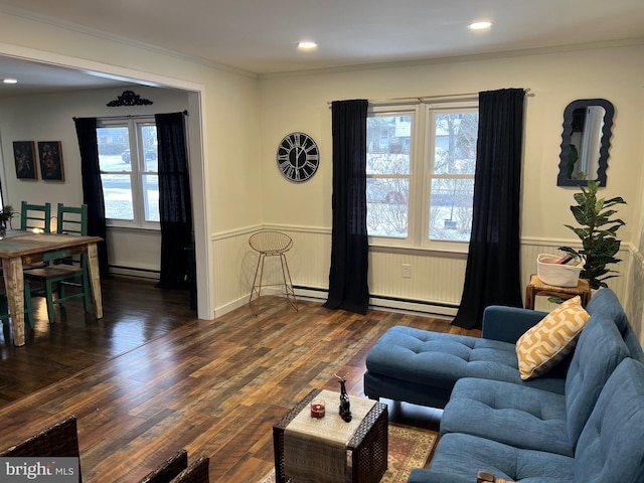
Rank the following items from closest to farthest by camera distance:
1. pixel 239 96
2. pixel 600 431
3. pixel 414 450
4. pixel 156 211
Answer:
1. pixel 600 431
2. pixel 414 450
3. pixel 239 96
4. pixel 156 211

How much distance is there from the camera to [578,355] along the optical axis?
217 centimetres

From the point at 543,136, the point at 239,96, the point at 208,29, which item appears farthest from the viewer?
the point at 239,96

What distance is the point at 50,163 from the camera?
6.57 m

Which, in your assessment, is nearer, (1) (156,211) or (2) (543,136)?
(2) (543,136)

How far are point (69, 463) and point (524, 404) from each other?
1.93 meters

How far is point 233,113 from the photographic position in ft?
15.9

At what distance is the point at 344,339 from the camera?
4.18 metres

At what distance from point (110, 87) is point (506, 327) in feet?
17.7

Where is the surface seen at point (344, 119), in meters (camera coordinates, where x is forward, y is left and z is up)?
(4.74, -0.23, 1.24)

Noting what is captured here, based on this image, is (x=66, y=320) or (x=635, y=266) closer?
(x=635, y=266)

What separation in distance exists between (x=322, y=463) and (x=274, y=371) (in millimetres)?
1567

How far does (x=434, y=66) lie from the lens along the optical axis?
4.39 metres

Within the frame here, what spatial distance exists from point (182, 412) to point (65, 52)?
2.51 m

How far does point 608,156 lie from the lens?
3895 mm

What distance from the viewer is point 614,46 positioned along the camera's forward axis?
3758 millimetres

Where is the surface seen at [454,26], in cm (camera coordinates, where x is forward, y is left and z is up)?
(332, -94, 153)

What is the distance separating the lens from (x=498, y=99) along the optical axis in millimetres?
4113

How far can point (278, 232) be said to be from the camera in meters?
5.44

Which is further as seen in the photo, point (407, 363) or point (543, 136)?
point (543, 136)

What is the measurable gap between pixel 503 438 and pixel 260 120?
14.0 ft

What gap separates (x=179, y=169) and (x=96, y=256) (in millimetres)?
1521

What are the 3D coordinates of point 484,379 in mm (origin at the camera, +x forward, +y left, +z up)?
(2412, -840, -715)
